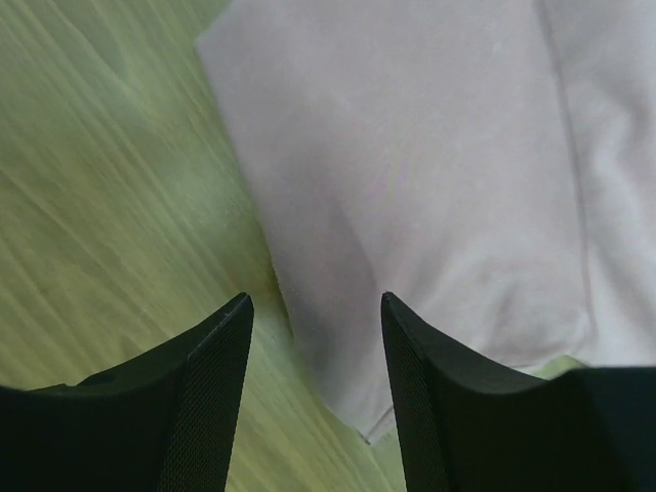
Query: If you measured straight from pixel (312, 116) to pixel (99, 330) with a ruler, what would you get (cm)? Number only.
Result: 13.1
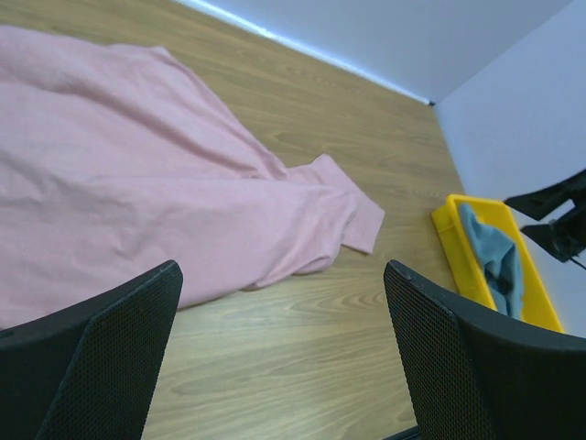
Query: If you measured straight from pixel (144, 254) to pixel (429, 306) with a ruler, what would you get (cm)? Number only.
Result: 36.1
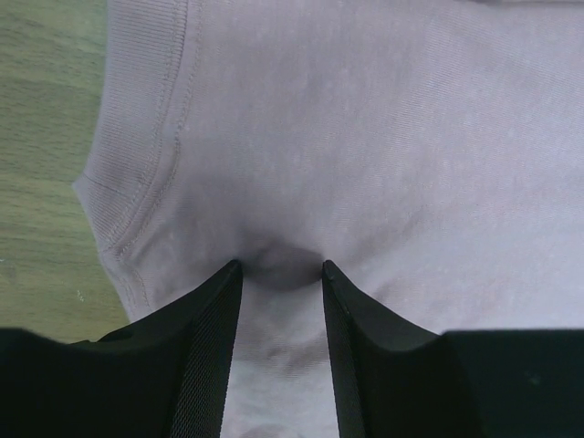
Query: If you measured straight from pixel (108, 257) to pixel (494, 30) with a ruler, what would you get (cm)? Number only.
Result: 17.0
